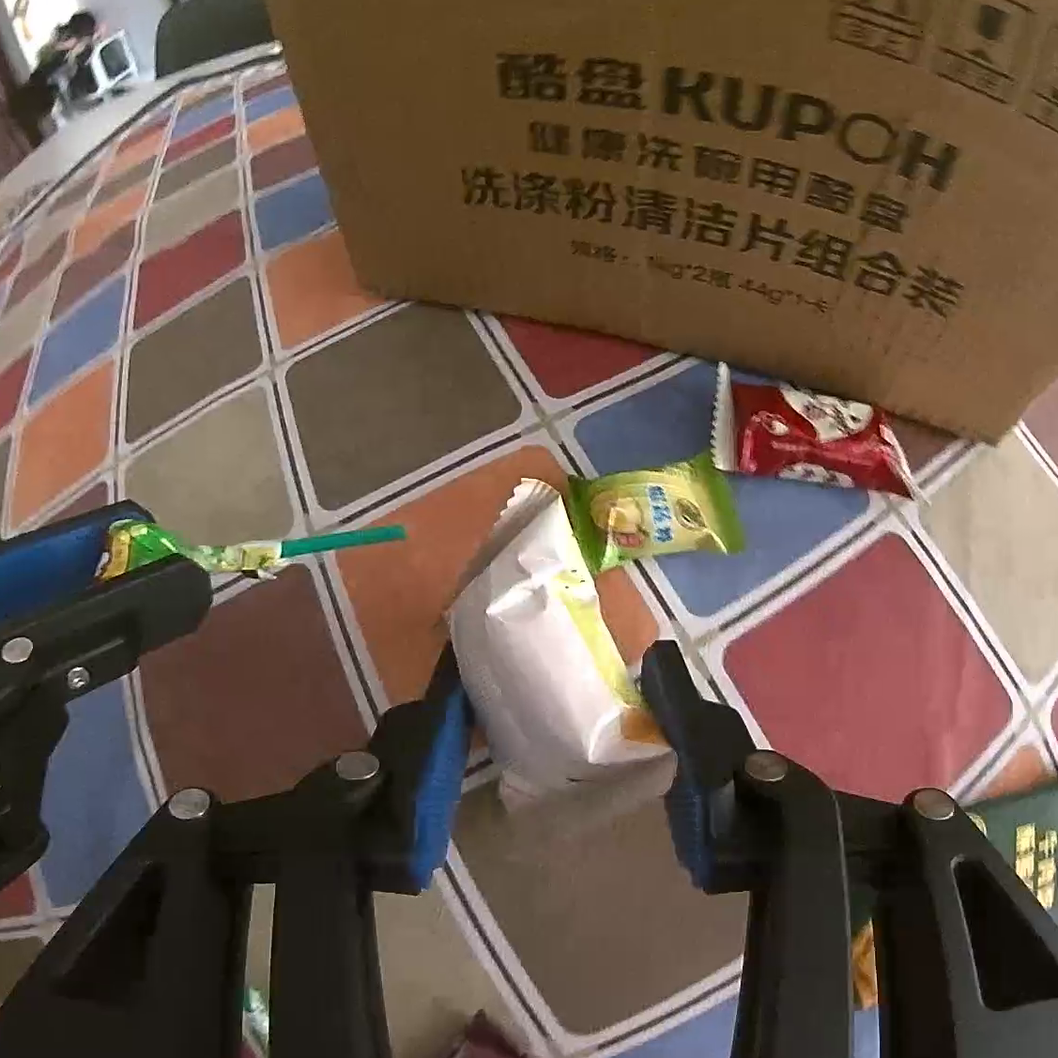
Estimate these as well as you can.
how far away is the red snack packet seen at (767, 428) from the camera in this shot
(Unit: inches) 5.5
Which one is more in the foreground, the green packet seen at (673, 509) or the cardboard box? cardboard box
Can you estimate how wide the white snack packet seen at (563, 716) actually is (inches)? 1.1
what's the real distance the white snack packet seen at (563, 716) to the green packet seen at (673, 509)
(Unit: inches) 2.4
